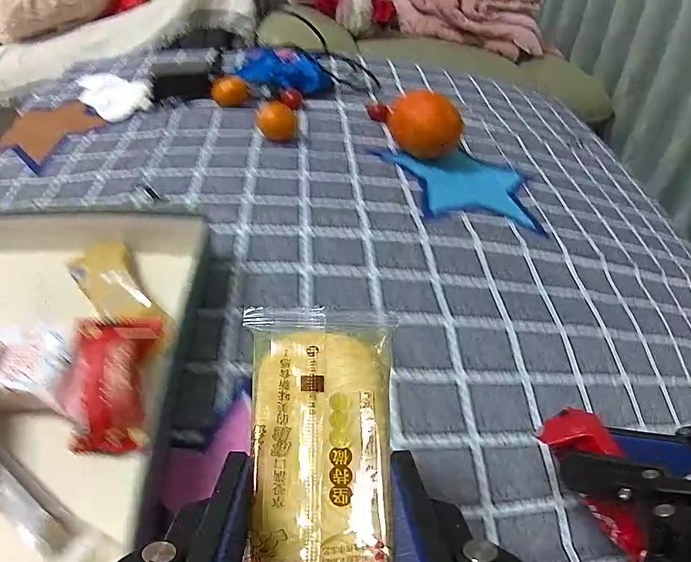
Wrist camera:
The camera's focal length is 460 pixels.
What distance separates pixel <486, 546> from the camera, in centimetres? 7.2 centimetres
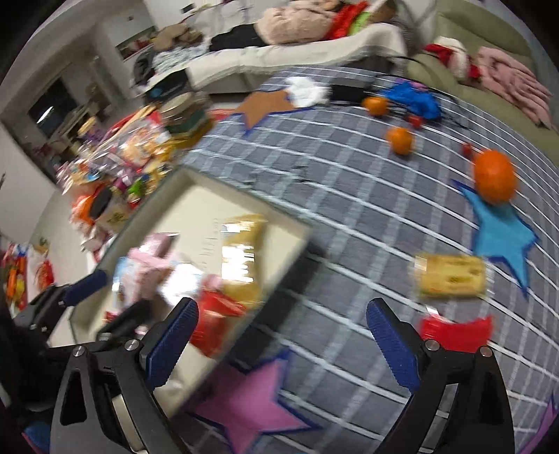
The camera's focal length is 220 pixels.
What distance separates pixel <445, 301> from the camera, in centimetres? 14.7 centimetres
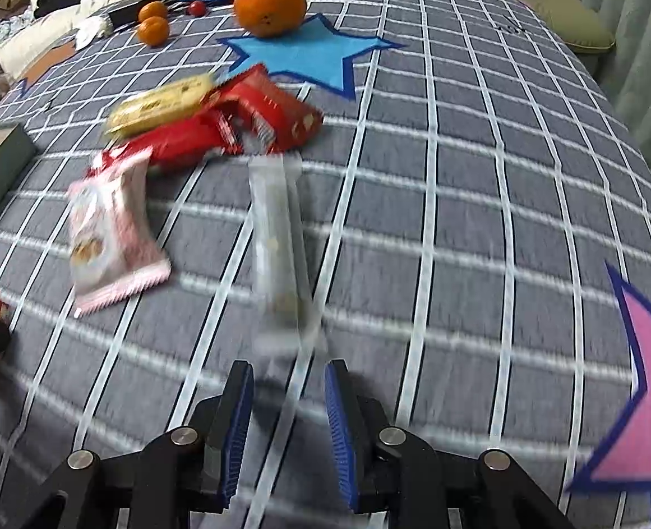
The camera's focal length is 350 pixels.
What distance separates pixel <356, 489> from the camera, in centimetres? 6.2 centimetres
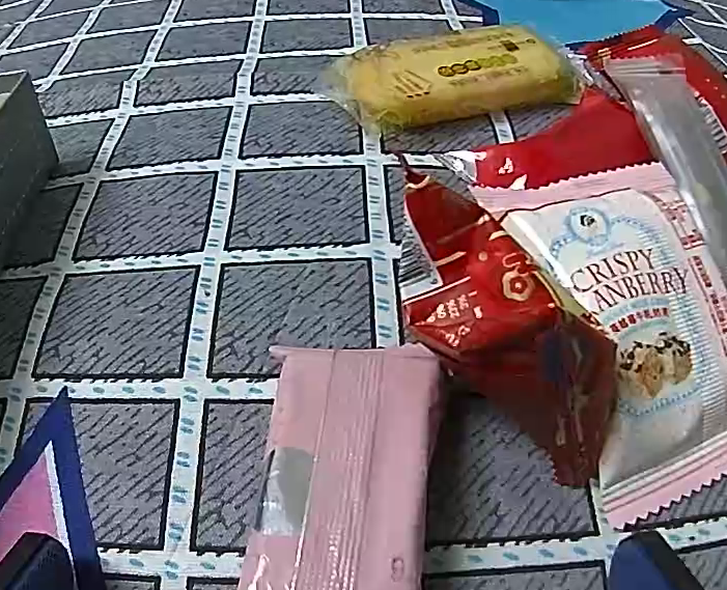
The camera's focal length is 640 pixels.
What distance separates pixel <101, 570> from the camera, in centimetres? 10.4 centimetres
